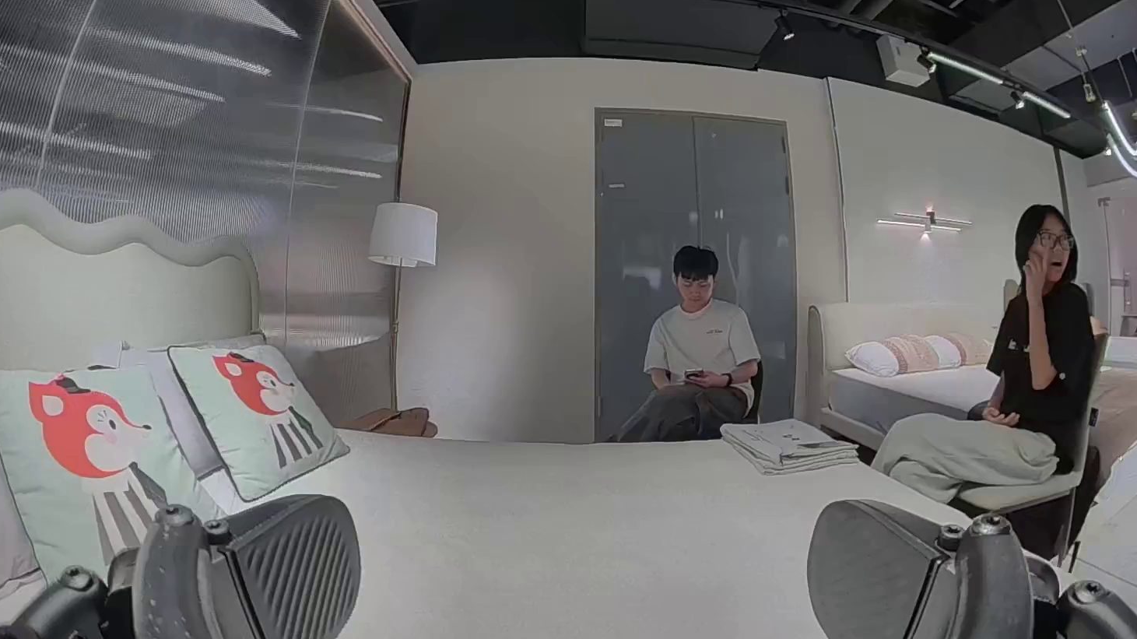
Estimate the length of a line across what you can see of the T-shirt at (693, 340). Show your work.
Physical span ≈ 48.3 cm
Opposite edges: (648, 350), (750, 330)
Apparent span = sqrt((750 - 648)^2 + (350 - 330)^2) = 104 px
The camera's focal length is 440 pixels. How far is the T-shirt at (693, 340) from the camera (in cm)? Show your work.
Depth = focal length * physical span / apparent span = 440 * 48.3 / 104 = 204.3 cm
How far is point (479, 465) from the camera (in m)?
1.092
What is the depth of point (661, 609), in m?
0.509
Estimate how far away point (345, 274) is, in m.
2.179
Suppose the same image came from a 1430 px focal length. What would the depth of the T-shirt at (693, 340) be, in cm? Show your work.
Depth = focal length * physical span / apparent span = 1430 * 48.3 / 104 = 664.1 cm
